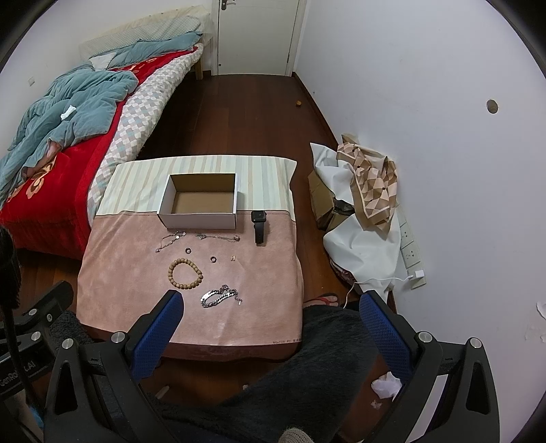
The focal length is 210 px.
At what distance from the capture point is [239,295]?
41.2 centimetres

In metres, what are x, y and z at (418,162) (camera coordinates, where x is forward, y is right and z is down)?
(0.614, 0.546, -0.257)

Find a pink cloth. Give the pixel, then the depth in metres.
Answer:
(119, 273), 0.391 metres

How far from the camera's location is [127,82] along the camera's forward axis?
2.073ft

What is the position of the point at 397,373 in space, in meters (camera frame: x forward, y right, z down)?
(0.061, 0.052, 0.059)

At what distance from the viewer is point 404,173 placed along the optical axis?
0.700 m

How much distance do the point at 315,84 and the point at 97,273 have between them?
6.124 feet

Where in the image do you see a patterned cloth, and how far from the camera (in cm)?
(372,191), 77.8 cm

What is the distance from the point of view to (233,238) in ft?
1.540

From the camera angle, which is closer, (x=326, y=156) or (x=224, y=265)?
(x=224, y=265)

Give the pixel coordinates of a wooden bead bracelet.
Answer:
(185, 274)

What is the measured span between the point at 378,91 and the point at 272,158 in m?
0.679

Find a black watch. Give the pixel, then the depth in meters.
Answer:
[259, 226], 0.447 meters

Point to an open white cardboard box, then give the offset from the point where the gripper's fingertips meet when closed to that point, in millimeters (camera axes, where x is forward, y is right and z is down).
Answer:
[199,200], offset (375, -181, -114)

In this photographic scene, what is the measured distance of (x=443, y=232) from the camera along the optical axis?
1.758ft

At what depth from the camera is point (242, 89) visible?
1.619 m

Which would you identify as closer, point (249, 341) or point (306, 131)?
point (249, 341)

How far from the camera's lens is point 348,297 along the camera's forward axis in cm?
84.0

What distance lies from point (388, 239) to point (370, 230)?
0.291 feet

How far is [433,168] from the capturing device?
0.544 metres

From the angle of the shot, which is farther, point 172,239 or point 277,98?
point 277,98

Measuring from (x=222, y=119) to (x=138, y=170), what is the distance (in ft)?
3.375

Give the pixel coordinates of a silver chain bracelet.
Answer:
[219,296]
